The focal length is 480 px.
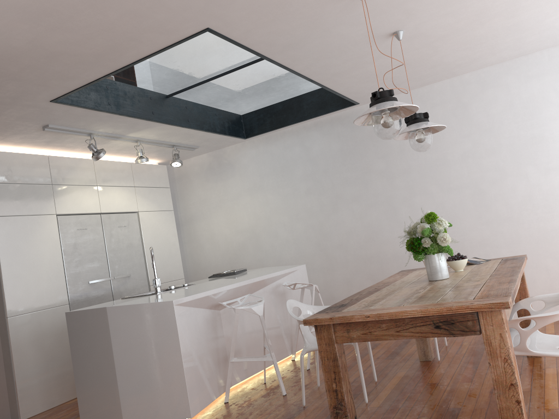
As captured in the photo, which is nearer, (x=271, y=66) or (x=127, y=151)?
(x=271, y=66)

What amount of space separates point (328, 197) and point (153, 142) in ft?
6.81

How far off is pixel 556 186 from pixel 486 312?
3072 millimetres

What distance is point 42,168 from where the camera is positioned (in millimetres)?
4879

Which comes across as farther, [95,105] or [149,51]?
[95,105]

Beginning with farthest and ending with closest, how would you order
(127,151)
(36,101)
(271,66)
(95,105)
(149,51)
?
(127,151)
(271,66)
(95,105)
(36,101)
(149,51)

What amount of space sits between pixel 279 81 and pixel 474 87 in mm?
1965

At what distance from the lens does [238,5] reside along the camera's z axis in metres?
2.76

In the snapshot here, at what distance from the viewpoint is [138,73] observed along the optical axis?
166 inches

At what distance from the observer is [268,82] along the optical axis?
5.04m

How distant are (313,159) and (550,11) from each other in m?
2.80

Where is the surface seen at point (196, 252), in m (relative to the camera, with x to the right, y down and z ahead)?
(-1.14, 0.59, 6.61)

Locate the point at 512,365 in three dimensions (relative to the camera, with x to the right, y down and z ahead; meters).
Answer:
(0.97, 0.65, 2.03)

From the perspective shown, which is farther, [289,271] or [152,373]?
[289,271]

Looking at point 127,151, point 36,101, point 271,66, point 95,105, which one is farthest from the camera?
point 127,151

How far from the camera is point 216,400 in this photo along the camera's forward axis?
385cm

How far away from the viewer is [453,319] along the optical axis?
7.04 feet

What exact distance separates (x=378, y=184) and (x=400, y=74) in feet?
4.21

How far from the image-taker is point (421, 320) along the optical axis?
2.21 m

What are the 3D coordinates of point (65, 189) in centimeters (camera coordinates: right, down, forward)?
(-224, -21, 506)

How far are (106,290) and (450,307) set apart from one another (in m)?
4.16

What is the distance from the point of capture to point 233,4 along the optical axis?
2.73m

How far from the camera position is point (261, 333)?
440 cm
